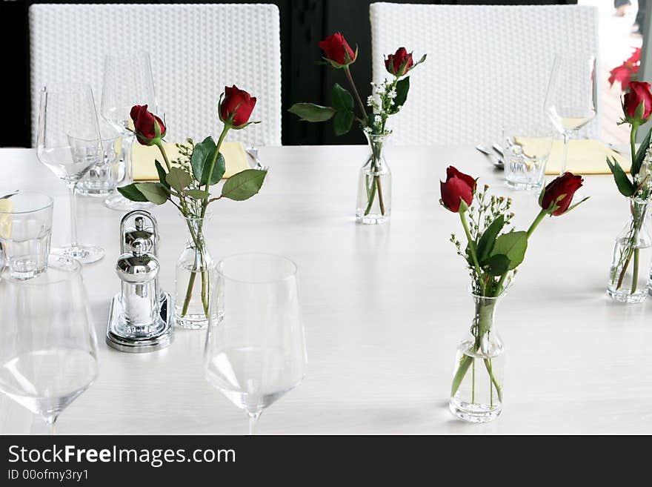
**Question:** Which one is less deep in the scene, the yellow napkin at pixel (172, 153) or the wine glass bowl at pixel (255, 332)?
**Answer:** The wine glass bowl.

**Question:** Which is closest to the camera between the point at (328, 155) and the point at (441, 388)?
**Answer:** The point at (441, 388).

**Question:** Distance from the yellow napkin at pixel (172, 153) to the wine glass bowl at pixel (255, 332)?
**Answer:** 0.92 meters.

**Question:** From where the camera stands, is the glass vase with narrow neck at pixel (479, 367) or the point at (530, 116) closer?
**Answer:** The glass vase with narrow neck at pixel (479, 367).

